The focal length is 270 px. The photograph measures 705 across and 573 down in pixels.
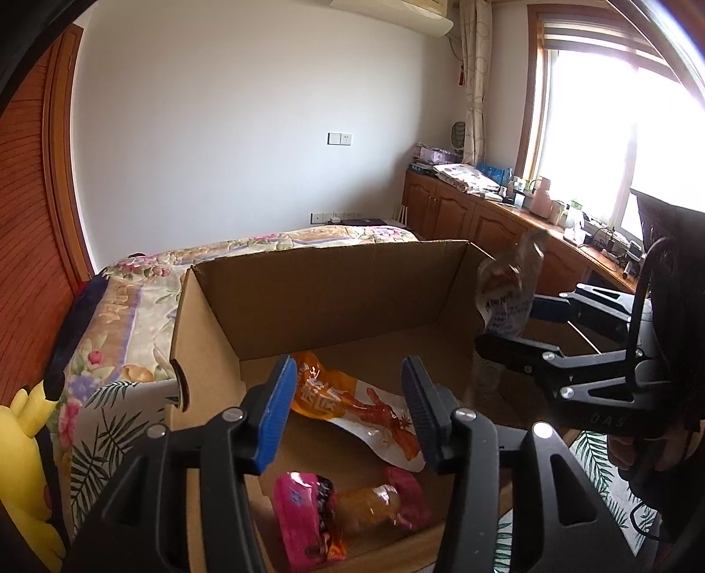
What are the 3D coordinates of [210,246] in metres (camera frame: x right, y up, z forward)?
(-0.601, 0.199, 1.035)

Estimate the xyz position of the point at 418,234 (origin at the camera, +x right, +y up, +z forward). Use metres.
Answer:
(0.518, 0.445, 1.998)

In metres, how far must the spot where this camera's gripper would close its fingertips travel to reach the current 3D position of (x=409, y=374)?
0.04

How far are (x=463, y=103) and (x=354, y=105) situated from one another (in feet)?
3.09

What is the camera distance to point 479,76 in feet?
4.17

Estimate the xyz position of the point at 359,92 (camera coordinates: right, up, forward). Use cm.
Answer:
(5.6, 136.6, 147.7)

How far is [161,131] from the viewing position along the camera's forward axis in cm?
112.4

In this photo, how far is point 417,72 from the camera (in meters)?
1.49

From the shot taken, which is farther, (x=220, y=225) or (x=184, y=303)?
(x=220, y=225)

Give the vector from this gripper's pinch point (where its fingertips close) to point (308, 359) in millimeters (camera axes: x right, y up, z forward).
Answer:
(-43, -33, 139)

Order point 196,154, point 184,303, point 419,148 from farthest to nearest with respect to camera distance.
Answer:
1. point 419,148
2. point 196,154
3. point 184,303

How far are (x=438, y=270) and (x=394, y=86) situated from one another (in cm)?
190.9

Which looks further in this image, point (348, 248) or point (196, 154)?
point (196, 154)

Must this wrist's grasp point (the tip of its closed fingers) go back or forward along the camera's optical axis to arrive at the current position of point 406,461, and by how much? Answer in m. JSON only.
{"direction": "forward", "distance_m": 0.054}

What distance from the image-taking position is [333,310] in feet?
0.91

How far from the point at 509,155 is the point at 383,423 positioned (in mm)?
1934

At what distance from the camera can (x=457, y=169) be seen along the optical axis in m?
1.56

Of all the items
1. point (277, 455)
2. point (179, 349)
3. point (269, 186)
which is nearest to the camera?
point (179, 349)

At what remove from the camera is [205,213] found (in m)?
1.57

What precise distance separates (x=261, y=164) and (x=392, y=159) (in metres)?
0.97

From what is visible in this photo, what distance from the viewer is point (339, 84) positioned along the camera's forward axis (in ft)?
4.61

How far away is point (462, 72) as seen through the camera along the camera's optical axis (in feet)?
4.89

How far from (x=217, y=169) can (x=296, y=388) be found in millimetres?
1692

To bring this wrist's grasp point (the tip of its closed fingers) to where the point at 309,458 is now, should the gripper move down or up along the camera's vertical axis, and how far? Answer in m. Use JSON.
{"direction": "down", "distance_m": 0.105}

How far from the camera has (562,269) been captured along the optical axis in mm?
979

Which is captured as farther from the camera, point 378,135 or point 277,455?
point 378,135

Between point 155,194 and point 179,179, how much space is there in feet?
0.65
